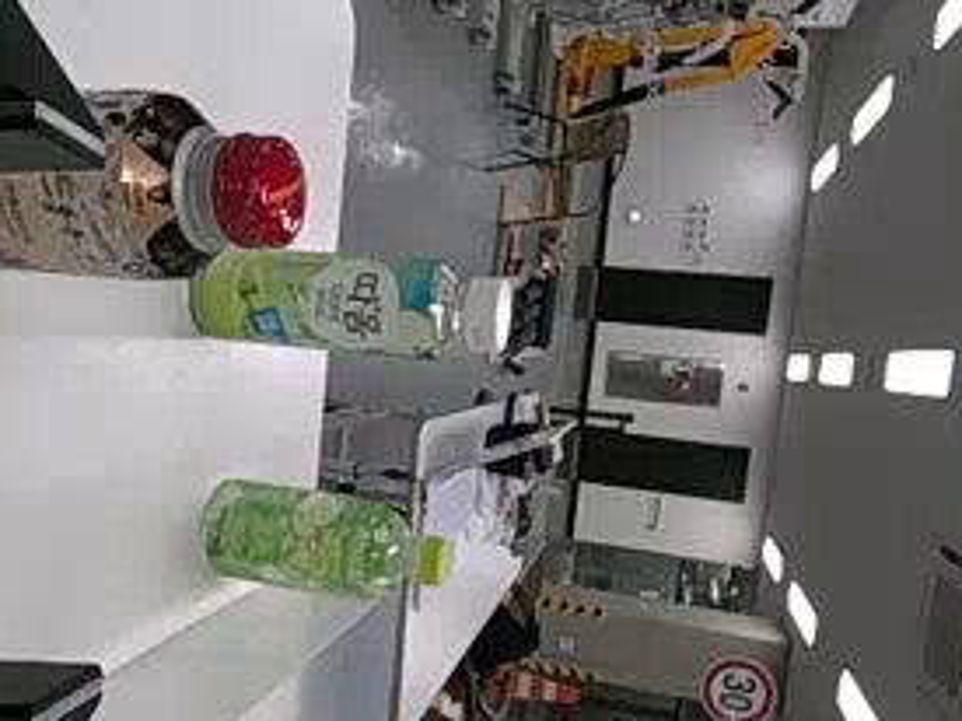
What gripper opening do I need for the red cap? ~0.031 m
